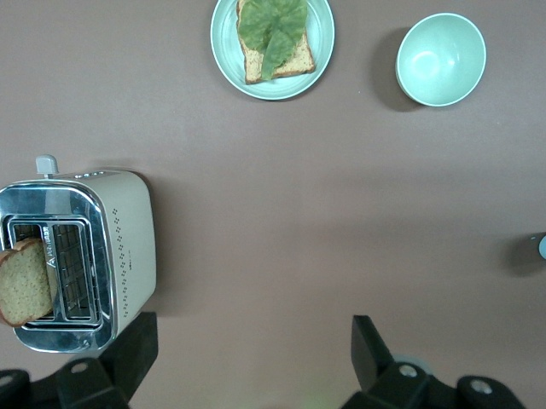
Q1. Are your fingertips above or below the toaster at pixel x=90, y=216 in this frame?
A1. below

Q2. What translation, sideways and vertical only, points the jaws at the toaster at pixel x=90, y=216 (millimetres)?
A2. left: 233 mm, then up: 27 mm

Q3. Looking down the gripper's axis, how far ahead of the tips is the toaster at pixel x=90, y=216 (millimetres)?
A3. 268 mm

